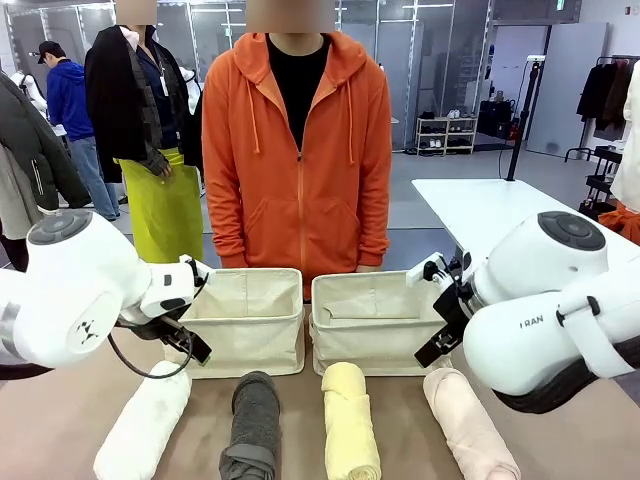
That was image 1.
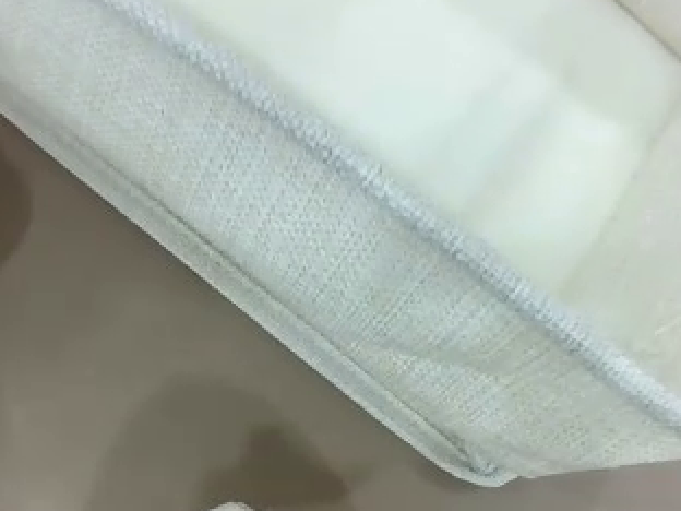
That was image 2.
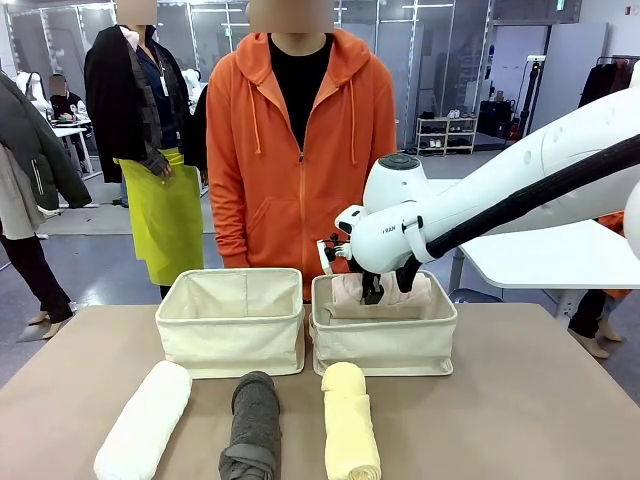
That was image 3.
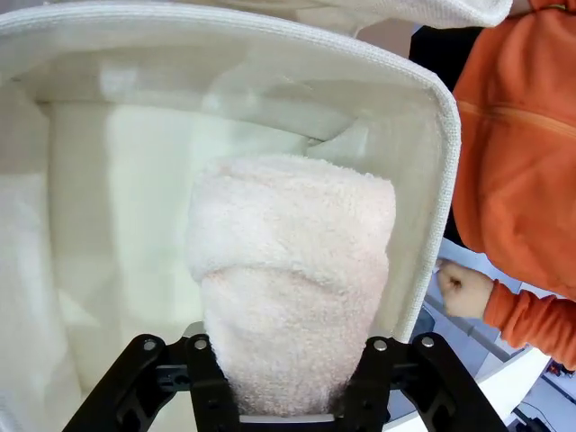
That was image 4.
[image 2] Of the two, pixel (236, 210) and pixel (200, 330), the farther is pixel (200, 330).
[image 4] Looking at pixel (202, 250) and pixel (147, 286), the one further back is pixel (147, 286).
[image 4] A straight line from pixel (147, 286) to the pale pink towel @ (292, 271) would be 16.1 cm long.
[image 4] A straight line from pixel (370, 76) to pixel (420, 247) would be 9.1 cm long.
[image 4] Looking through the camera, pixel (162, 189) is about 20.0 cm away.
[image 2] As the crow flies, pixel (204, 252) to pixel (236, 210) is 7.2 cm.
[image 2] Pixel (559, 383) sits 15.6 cm from the camera.
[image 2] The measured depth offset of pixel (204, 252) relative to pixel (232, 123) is 10.1 cm.
